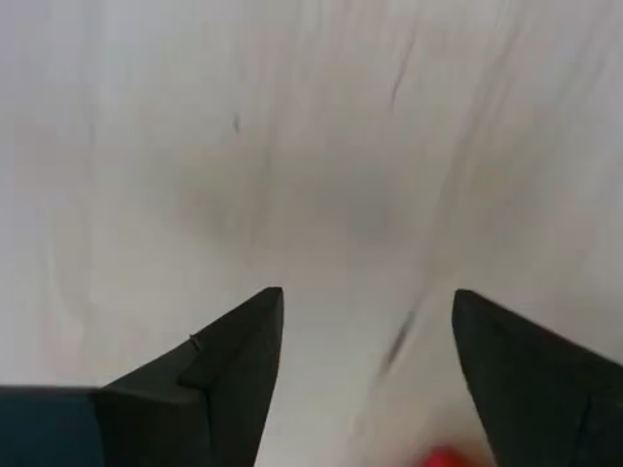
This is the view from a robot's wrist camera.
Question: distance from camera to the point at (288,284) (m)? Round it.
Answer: approximately 0.13 meters

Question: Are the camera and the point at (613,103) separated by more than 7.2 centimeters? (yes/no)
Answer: yes

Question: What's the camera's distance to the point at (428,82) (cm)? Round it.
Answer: approximately 11 centimeters

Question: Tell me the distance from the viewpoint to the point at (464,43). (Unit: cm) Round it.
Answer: approximately 11 centimeters

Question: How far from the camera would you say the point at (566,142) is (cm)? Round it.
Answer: approximately 11 centimeters

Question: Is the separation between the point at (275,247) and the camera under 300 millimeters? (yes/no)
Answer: yes

